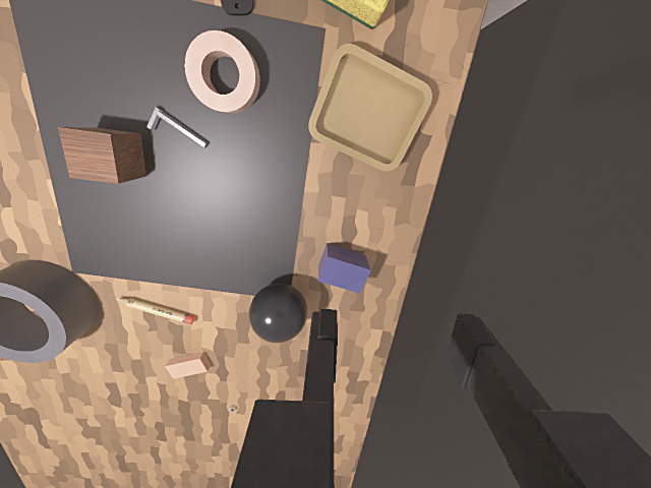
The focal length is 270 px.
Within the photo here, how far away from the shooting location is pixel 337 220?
300 mm

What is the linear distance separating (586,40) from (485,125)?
333mm

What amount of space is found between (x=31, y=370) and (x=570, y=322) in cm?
172.5

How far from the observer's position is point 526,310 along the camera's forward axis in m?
1.159

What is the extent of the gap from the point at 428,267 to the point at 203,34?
103.0cm

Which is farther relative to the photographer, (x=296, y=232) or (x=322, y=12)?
(x=296, y=232)

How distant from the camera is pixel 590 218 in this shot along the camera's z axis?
996 millimetres

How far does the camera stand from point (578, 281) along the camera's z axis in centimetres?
110.4

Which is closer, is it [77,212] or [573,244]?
[77,212]

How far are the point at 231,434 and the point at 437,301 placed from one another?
94.0cm

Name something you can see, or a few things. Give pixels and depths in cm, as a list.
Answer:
- marker (158, 310): 33.2 cm
- hex key (175, 124): 25.3 cm
- block (343, 268): 28.2 cm
- ball (278, 313): 27.4 cm
- cube (103, 154): 22.9 cm
- tray (368, 108): 25.3 cm

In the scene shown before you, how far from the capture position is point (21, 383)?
0.391 meters

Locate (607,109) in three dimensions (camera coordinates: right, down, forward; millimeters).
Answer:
(903, -431, 852)

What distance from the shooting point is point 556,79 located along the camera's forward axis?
81.7cm

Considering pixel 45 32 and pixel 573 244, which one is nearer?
pixel 45 32

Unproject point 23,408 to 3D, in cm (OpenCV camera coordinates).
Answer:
(-46.6, 25.4, 41.1)

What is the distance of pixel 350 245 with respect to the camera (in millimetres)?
312

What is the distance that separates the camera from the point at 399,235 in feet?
1.011
